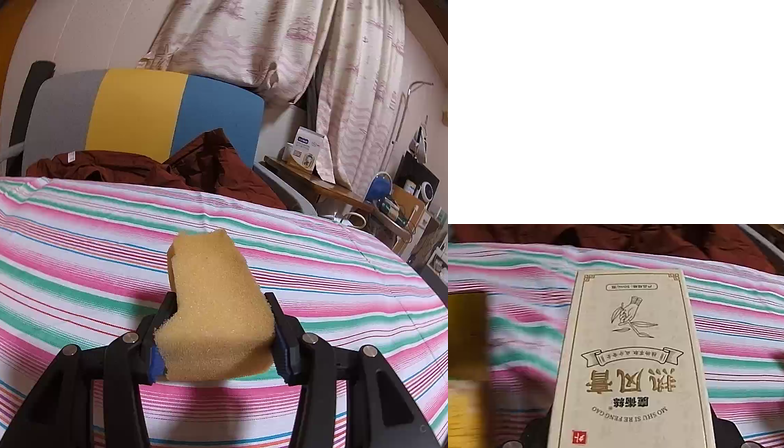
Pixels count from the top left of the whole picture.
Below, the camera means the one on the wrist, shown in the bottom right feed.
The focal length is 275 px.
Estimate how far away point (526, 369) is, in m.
0.21
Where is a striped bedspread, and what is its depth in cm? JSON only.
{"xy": [743, 324], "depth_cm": 36.8}
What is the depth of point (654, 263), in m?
0.45
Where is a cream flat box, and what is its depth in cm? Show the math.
Position in the image: (632, 373)
Edge pixels: (556, 383), (705, 383)
Span in pixels = 705 − 556 = 149 px
Real span ≈ 5.0 cm
Depth = focal length × real span / span in pixels = 275 × 5.0 / 149 = 9.2 cm
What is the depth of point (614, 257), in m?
0.43
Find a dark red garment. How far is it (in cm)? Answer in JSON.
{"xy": [610, 225], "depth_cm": 85.7}
